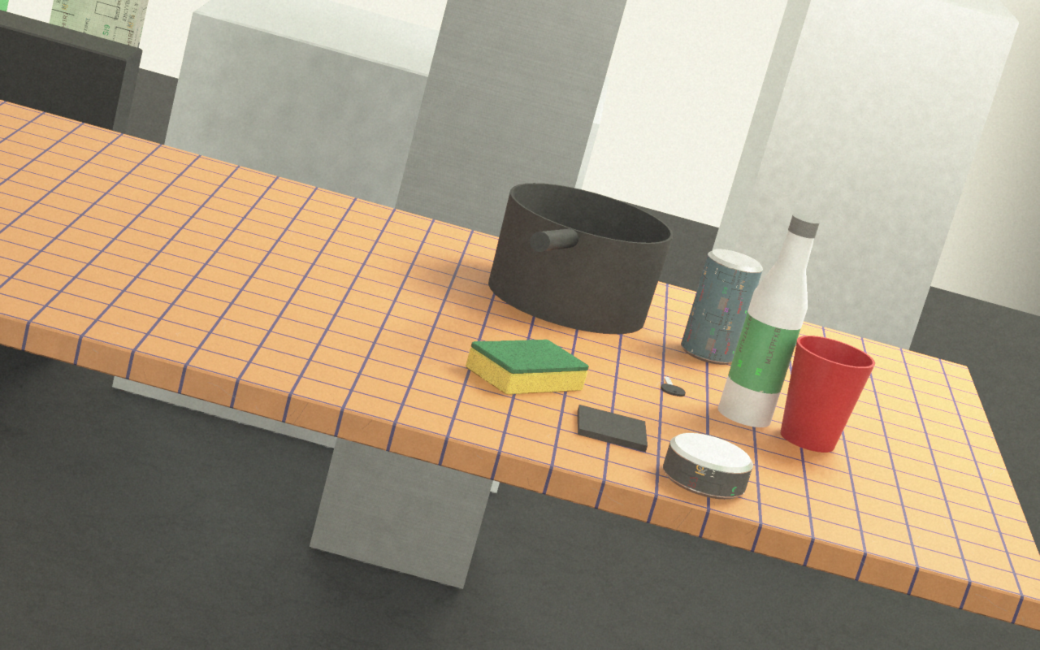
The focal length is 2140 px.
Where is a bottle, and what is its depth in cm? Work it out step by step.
Position in the image: (770, 331)
Edges: (741, 423), (807, 215)
Span in pixels = √((807 - 741)² + (423 - 215)²) = 218 px
Real span ≈ 23.7 cm
Depth = focal length · real span / span in pixels = 2140 · 23.7 / 218 = 232.7 cm
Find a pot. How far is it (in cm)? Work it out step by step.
Position in the image: (581, 262)
Edges: (499, 236), (657, 281)
Span in pixels = √((657 - 499)² + (281 - 236)²) = 164 px
Real span ≈ 19.2 cm
Depth = focal length · real span / span in pixels = 2140 · 19.2 / 164 = 250.5 cm
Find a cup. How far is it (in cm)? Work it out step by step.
Position in the image: (823, 392)
Edges: (811, 450), (838, 341)
Span in pixels = √((838 - 811)² + (450 - 341)²) = 112 px
Real span ≈ 12.7 cm
Depth = focal length · real span / span in pixels = 2140 · 12.7 / 112 = 242.7 cm
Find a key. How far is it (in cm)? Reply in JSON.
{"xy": [672, 388], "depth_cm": 235.6}
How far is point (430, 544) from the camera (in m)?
3.837
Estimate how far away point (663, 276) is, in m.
6.169
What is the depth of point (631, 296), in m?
2.487
